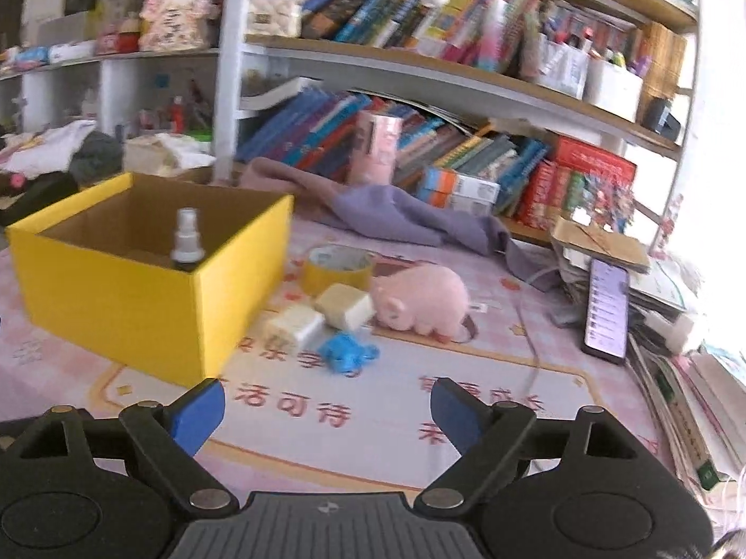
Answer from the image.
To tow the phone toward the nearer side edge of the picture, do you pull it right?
yes

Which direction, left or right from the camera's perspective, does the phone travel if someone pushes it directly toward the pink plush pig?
left

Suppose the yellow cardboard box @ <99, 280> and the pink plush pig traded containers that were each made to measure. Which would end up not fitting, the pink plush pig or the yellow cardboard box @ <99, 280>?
the yellow cardboard box

